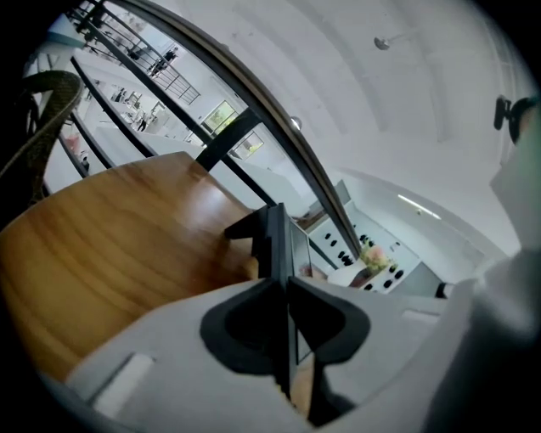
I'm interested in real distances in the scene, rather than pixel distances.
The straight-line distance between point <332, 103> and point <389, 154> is 8.8 feet.
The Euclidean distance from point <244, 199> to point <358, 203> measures 13.2 feet.
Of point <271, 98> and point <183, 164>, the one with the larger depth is point <271, 98>.
